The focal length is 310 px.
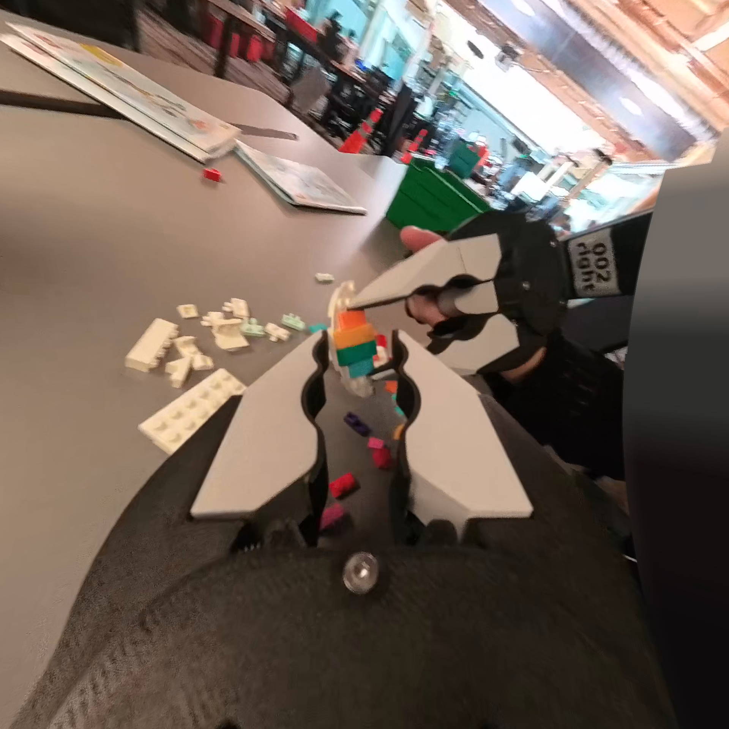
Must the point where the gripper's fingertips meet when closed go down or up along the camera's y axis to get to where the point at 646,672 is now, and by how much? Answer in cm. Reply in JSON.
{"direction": "down", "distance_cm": 5.9}

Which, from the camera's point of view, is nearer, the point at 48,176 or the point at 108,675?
the point at 108,675

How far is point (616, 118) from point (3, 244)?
7.083 m

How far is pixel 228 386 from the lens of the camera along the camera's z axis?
0.163 meters

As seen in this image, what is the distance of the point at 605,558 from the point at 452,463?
0.031 m

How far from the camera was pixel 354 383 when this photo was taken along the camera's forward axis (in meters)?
0.153

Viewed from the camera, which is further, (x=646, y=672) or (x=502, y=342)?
(x=502, y=342)

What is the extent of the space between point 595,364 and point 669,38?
6465mm

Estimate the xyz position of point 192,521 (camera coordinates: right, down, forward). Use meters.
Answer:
(-0.034, 0.031, 0.061)

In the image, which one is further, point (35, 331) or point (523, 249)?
point (523, 249)

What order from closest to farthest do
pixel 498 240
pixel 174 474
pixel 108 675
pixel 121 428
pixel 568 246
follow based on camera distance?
pixel 108 675
pixel 174 474
pixel 121 428
pixel 498 240
pixel 568 246

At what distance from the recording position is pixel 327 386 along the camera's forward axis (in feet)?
0.721

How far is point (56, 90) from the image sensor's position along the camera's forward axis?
0.894 feet

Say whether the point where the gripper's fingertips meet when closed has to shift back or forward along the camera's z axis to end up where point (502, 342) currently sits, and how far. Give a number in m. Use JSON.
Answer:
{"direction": "forward", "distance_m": 0.034}

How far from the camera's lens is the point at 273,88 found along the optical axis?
4.495 meters

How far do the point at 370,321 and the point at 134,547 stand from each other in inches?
10.63

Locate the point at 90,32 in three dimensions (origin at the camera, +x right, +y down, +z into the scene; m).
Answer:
(-1.230, -1.490, 1.373)

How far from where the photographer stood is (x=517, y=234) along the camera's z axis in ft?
0.615

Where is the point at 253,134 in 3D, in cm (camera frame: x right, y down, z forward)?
(-16.9, -35.1, 46.7)

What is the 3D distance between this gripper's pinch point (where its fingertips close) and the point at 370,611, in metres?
0.118

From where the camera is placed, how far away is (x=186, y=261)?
0.737ft

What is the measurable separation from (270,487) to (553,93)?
7291 mm

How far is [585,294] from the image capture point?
0.669ft

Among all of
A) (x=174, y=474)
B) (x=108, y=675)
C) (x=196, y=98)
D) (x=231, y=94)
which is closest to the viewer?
(x=108, y=675)

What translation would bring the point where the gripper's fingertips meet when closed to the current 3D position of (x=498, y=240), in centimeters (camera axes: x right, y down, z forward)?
(7.9, -5.9, 2.9)

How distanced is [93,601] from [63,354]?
0.142m

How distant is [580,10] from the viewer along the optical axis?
12.805 feet
